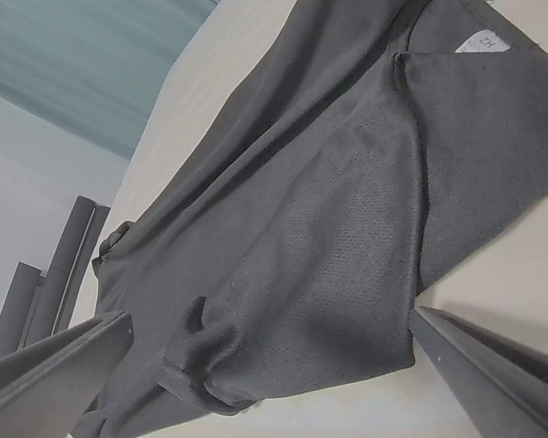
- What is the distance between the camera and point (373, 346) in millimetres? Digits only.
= 107
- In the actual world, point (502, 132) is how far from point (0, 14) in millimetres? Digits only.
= 2416
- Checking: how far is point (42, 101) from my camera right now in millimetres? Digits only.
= 1854
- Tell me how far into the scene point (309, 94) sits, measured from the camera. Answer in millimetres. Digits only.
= 194
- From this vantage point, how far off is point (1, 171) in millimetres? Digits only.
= 1831
